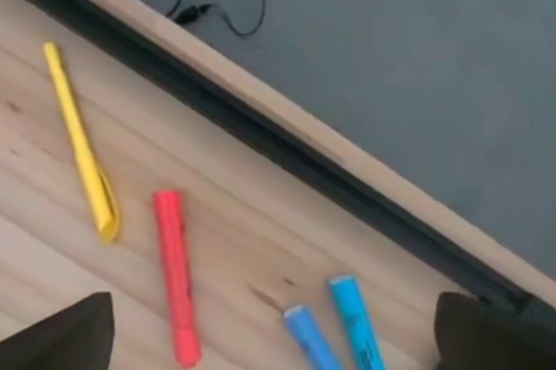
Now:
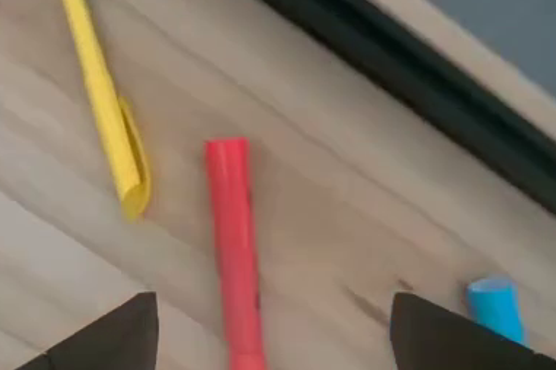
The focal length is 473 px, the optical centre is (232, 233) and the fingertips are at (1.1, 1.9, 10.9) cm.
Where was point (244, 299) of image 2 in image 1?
[180, 293]
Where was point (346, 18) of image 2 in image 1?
[242, 120]
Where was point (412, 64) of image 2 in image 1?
[284, 146]
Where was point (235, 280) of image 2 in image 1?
[174, 281]
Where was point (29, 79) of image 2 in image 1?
[41, 156]
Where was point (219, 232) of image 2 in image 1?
[163, 250]
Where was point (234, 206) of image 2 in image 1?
[172, 232]
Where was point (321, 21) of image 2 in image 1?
[227, 121]
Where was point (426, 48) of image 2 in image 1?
[296, 139]
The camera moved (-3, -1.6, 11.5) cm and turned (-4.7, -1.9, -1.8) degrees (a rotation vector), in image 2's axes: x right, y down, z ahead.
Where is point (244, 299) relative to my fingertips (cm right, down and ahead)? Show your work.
Match in image 1: (180, 293)
Lens distortion: small
With the camera's turn undone = (180, 293) rotated by (4.7, 1.9, 1.8) degrees = (195, 252)
Parallax in x = 195 − 244 = -49 px
Pixels from centre = 195 − 232 = -37 px
Depth = (focal length × move right − pixels from centre × move ahead) / parallax = (473 × (-3) − (-37) × 11.5) / (-49) = (-1419 − (-425.5)) / (-49) = -993.5 / (-49) = 20.3 cm
Right of the camera = (x − centre x) × depth / focal length = (244 − 232) × 20.3 / 473 = 0.5 cm
Down from the camera = (y − centre y) × depth / focal length = (299 − 233) × 20.3 / 473 = 2.8 cm
From the fingertips = (right, down, depth) − fingertips = (0.5, 2.8, 20.3) − (1.1, 1.9, 10.9) = (-0.6, 0.9, 9.4) cm
If I closed now, would that point be between the fingertips? no
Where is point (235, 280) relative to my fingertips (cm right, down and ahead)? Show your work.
Match in image 1: (174, 281)
Lens distortion: small
With the camera's turn undone = (174, 281) rotated by (4.7, 1.9, 1.8) degrees = (189, 240)
Parallax in x = 189 − 235 = -46 px
Pixels from centre = 189 − 232 = -43 px
Depth = (focal length × move right − pixels from centre × move ahead) / parallax = (473 × (-3) − (-43) × 11.5) / (-46) = (-1419 − (-494.5)) / (-46) = -924.5 / (-46) = 20.1 cm
Right of the camera = (x − centre x) × depth / focal length = (235 − 232) × 20.1 / 473 = 0.1 cm
Down from the camera = (y − centre y) × depth / focal length = (280 − 233) × 20.1 / 473 = 2.0 cm
From the fingertips = (right, down, depth) − fingertips = (0.1, 2.0, 20.1) − (1.1, 1.9, 10.9) = (-1.0, 0.1, 9.2) cm
If I closed now, would that point be between the fingertips? no
